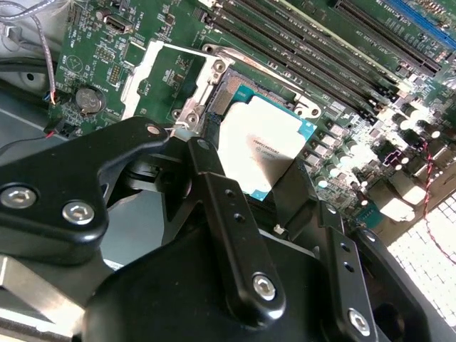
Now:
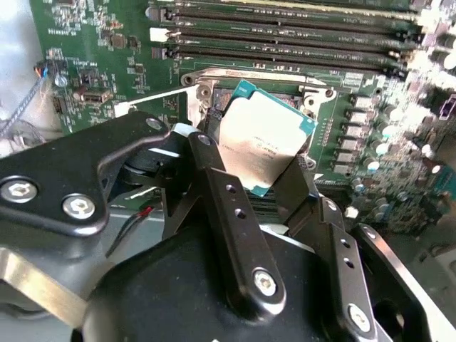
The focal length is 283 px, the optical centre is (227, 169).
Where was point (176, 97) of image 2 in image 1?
[190, 60]
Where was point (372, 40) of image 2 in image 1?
[362, 85]
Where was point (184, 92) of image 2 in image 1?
[202, 58]
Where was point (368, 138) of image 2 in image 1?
[327, 160]
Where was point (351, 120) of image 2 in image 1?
[322, 141]
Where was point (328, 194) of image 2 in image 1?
hidden
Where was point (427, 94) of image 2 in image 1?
[380, 143]
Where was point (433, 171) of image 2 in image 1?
[362, 203]
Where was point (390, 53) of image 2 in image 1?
[370, 100]
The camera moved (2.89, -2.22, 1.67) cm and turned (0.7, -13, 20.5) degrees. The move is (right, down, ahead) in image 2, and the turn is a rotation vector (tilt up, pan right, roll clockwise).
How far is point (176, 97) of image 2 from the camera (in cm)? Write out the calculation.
In image 1: (190, 60)
Lens distortion: small
Corrected for the turn = (190, 60) rotated by (-0.7, 13, -20.5) degrees = (219, 74)
Shift in x = 219 − 176 = 43 px
Pixels from centre = 219 − 227 = -8 px
Depth = (focal length × move right − pixels from centre × move ahead) ÷ shift = (283 × 2.89 − (-8) × 1.67) ÷ 43 = (817.87 − (-13.36)) ÷ 43 = 831.23 ÷ 43 = 19.3 cm
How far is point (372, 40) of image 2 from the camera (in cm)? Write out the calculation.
In image 1: (362, 85)
Lens distortion: small
Corrected for the turn = (362, 85) rotated by (-0.7, 13, -20.5) degrees = (404, 18)
Shift in x = 404 − 372 = 32 px
Pixels from centre = 404 − 227 = 177 px
Depth = (focal length × move right − pixels from centre × move ahead) ÷ shift = (283 × 2.89 − 177 × 1.67) ÷ 32 = (817.87 − 295.59) ÷ 32 = 522.28 ÷ 32 = 16.3 cm
